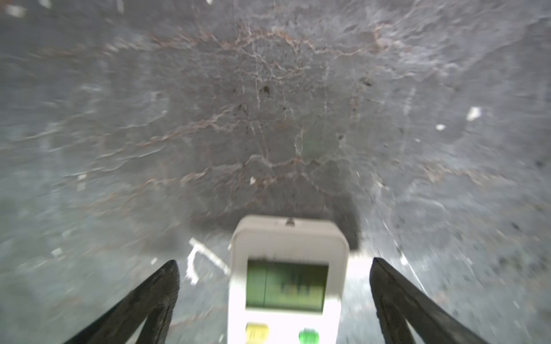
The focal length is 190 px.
**Question:** Taking 6.4 cm as the threshold, is the surface at 326,236 beyond it from the camera?
[1] No
[2] Yes
**Answer:** [2] Yes

**Question:** What is the distance between the camera and the surface at 362,54?
[1] 8.8 cm
[2] 4.5 cm
[3] 2.2 cm
**Answer:** [1] 8.8 cm

**Question:** How far away from the viewer does the surface at 479,136 sit?
[1] 9.5 cm
[2] 18.3 cm
**Answer:** [1] 9.5 cm

**Question:** Is the gap between the camera and the surface at 331,238 smaller than 17 cm?
[1] No
[2] Yes
**Answer:** [2] Yes

**Question:** Quick check: how far is the surface at 362,54 from the surface at 199,213?
[1] 22.4 cm
[2] 10.8 cm
**Answer:** [2] 10.8 cm

**Question:** Is the surface at 184,181 more distant from the camera than 4.5 cm?
[1] No
[2] Yes
**Answer:** [2] Yes

**Question:** Depth reading at the surface at 199,213?
[1] 26.1 cm
[2] 16.3 cm
[3] 6.4 cm
[4] 10.2 cm
**Answer:** [4] 10.2 cm

